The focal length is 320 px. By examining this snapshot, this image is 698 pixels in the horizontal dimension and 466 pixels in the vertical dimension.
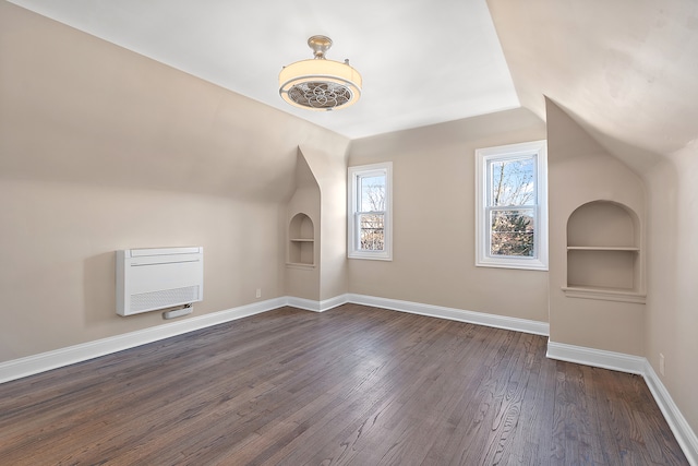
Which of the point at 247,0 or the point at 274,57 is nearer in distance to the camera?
the point at 247,0

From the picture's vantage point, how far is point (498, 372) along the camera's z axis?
2.92 m

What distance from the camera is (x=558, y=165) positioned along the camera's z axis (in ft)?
10.5

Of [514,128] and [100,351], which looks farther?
[514,128]

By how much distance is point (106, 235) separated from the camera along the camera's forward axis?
3334 millimetres

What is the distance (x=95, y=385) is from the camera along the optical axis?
8.75 ft

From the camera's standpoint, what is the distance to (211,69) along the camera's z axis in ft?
9.74

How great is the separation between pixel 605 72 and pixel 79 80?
3642 mm

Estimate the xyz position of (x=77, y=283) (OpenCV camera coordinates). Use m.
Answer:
(-2.65, 0.49, 3.15)

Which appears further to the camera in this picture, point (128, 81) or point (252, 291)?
point (252, 291)

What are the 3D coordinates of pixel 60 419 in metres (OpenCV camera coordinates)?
(-1.97, 1.28, 2.21)

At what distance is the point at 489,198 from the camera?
4320 millimetres

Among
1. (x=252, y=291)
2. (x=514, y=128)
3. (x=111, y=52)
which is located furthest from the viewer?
(x=252, y=291)

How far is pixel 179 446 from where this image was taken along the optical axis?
193cm

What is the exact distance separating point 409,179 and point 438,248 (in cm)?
113

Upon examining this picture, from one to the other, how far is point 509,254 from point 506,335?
1019mm

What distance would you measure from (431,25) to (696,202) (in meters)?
1.97

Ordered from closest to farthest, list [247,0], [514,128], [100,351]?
[247,0]
[100,351]
[514,128]

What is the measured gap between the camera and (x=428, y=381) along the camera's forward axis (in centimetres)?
277

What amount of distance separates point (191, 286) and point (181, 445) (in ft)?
7.45

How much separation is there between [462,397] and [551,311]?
148cm

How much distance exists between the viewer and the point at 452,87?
10.9 feet

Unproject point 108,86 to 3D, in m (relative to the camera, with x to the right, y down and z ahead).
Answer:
(-2.02, -1.23, 2.71)
